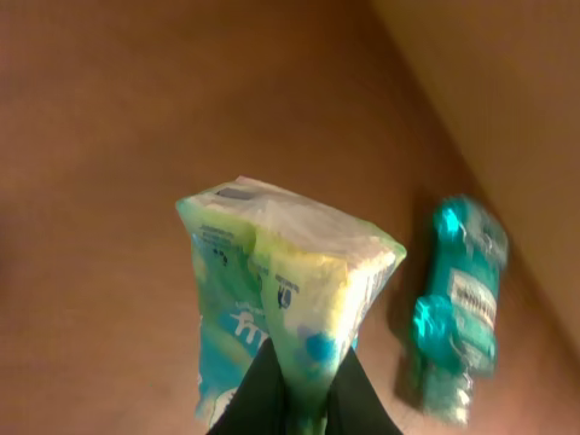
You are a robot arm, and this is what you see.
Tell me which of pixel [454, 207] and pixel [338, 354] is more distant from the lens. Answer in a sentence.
My answer is pixel [454, 207].
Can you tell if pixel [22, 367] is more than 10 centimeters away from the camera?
Yes
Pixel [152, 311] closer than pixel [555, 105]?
Yes
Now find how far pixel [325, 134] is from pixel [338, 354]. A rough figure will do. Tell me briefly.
Approximately 26 centimeters.
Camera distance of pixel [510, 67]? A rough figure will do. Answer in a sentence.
It's 34 centimeters away.
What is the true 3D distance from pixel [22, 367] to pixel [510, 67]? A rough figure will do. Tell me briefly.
Straight line: 41 centimeters.
